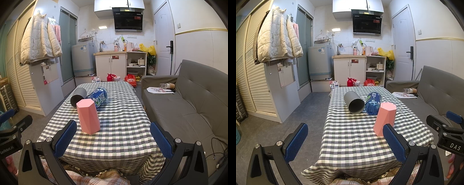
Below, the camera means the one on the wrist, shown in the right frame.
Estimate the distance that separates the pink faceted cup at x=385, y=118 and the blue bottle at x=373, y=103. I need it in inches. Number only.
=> 4.4
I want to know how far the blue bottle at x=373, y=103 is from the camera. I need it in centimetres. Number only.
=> 34.5
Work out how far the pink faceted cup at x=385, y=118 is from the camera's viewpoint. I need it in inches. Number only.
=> 9.3
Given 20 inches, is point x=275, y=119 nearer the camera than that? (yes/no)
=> No.
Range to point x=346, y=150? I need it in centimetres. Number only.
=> 21.2
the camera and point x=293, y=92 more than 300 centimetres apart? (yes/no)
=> No.
